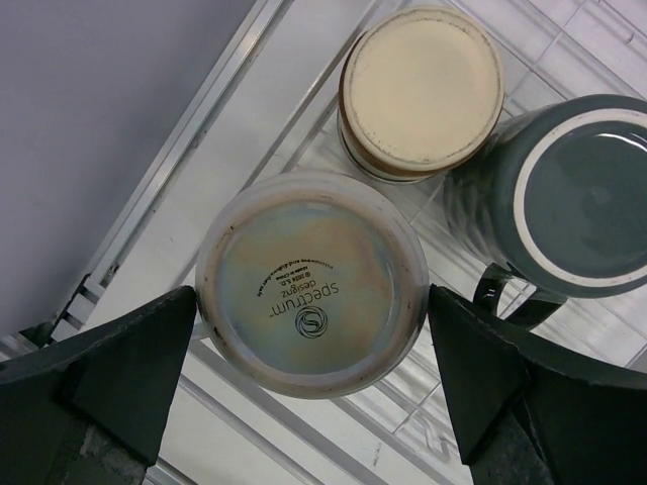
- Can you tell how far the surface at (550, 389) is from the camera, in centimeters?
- 7.0 cm
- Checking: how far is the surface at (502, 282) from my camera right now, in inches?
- 9.0 in
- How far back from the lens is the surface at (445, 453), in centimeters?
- 32.2 cm
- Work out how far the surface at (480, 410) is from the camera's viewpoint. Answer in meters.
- 0.099 m
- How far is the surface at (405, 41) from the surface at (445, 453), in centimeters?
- 30.9 cm
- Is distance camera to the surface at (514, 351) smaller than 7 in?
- yes
